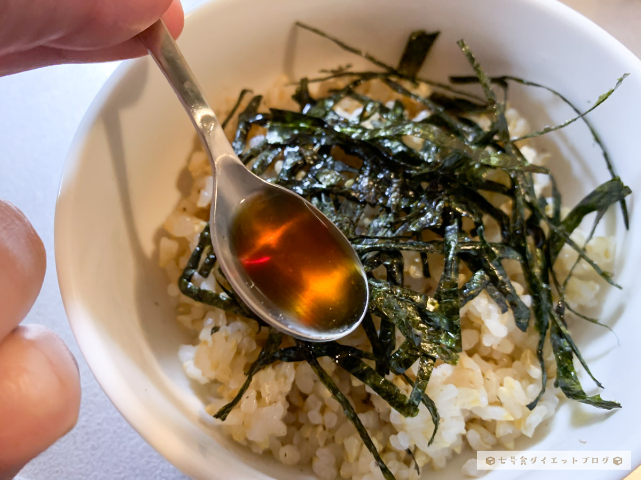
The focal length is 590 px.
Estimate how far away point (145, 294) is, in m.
0.135
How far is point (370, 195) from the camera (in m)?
0.137
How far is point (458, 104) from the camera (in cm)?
15.4
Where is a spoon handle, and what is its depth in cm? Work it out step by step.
Position in the image: (186, 88)
Endpoints: (150, 26), (225, 156)
Size in the image = sqrt((225 - 150)^2 + (156 - 26)^2) = 150 px
Physical size ≈ 3.0 cm
Depth = focal length * physical size / size in the image = 590 * 3.0 / 150 = 11.8 cm
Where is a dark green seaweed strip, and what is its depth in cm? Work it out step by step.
Position in the image: (573, 108)
Endpoints: (450, 77), (628, 217)
Size in the image = sqrt((628 - 450)^2 + (217 - 77)^2) = 226 px
Physical size ≈ 5.2 cm
Depth = focal length * physical size / size in the image = 590 * 5.2 / 226 = 13.6 cm
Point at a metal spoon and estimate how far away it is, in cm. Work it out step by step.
Position in the image: (272, 204)
Endpoints: (143, 32), (338, 337)
Size in the image = sqrt((338 - 143)^2 + (337 - 32)^2) = 362 px
Physical size ≈ 7.4 cm
Depth = focal length * physical size / size in the image = 590 * 7.4 / 362 = 12.1 cm
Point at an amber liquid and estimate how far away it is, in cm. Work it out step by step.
Position in the image: (297, 262)
Endpoints: (242, 202), (352, 322)
Size in the image = sqrt((352 - 242)^2 + (322 - 202)^2) = 163 px
Physical size ≈ 3.4 cm
Depth = focal length * physical size / size in the image = 590 * 3.4 / 163 = 12.3 cm
